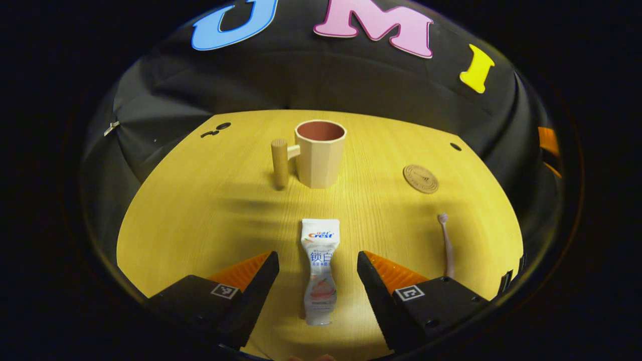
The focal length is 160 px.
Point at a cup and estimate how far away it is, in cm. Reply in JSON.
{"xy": [319, 134], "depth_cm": 25.6}
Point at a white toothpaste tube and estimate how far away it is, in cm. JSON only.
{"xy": [319, 231], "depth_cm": 18.9}
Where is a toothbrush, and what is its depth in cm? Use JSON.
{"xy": [442, 217], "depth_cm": 22.4}
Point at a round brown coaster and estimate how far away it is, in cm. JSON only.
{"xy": [422, 179], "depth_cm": 29.2}
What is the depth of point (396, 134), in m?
0.426
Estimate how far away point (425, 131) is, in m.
0.470
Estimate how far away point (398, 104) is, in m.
0.436
